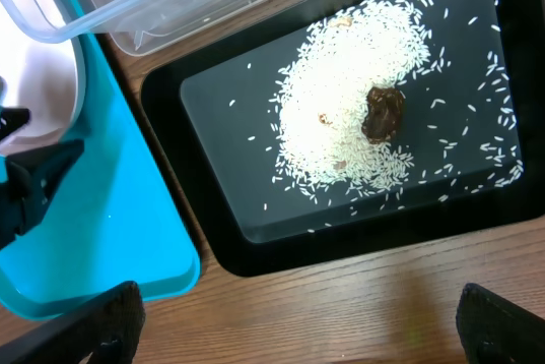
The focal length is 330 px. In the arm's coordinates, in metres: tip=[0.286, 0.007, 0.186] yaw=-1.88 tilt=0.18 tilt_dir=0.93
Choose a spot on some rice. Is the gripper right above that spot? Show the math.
Rice: pixel (332, 111)
Spot straight below the gripper: (338, 139)
Gap right in the picture ≈ -0.007 m
Gap up in the picture ≈ 0.022 m
Picture right, in the arm's axes = (cos(yaw), sin(yaw)) = (cos(-1.88), sin(-1.88)) = (-0.304, -0.953)
Picture up, in the arm's axes = (-sin(yaw), cos(yaw)) = (0.953, -0.304)
Move = gap right × picture right + gap up × picture up = -0.007 × (-0.304, -0.953) + 0.022 × (0.953, -0.304) = (0.023, 0.000) m
Target = tip + move = (0.286, 0.007) + (0.023, 0.000) = (0.309, 0.007) m
Length of the move = √(0.023² + 0.000²) = 0.023 m
Lined up (within 0.02 m)? 0.023 ≥ 0.02, so no
